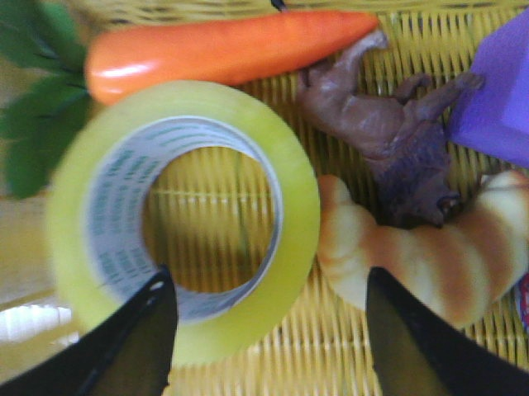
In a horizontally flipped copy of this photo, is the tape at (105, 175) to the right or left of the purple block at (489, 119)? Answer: right
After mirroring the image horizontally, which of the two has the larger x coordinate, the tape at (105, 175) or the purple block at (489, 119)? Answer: the tape
